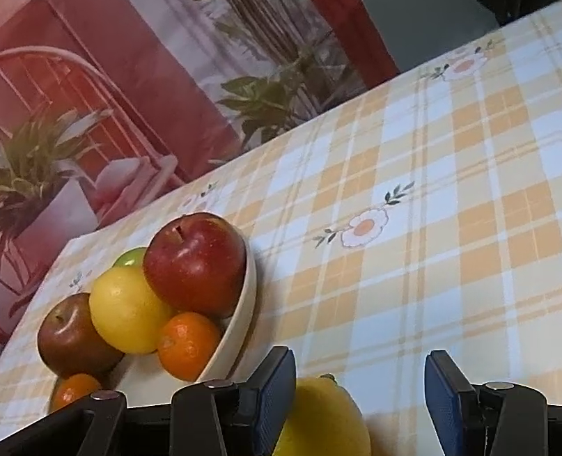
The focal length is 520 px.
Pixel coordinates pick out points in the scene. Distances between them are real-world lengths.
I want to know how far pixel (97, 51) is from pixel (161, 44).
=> 11 cm
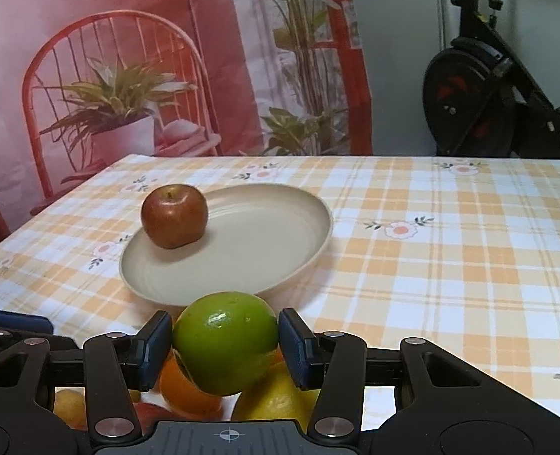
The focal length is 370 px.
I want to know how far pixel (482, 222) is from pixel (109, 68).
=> 71 cm
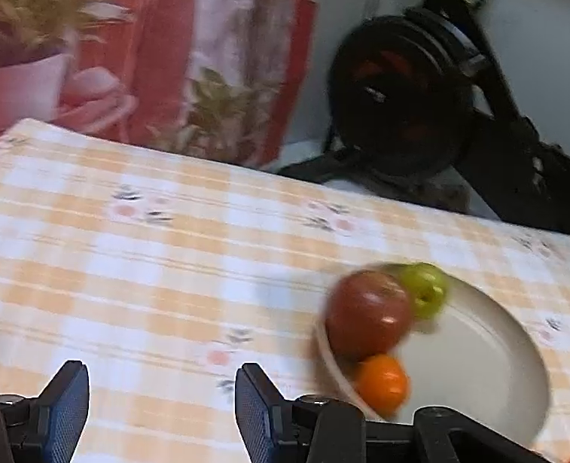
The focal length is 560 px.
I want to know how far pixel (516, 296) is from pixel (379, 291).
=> 23 cm
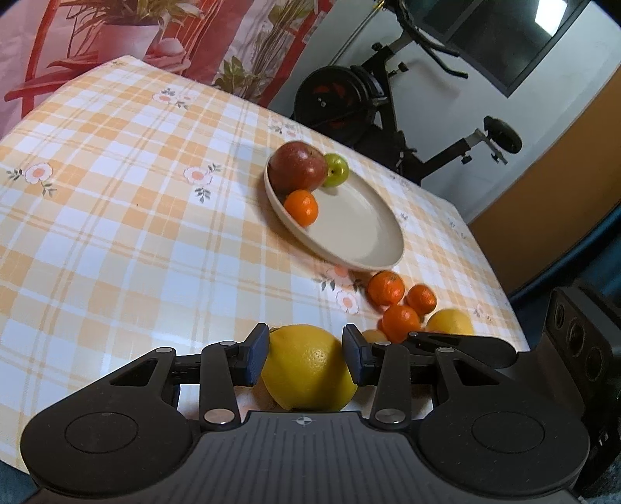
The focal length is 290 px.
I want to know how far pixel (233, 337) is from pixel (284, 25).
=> 92 cm
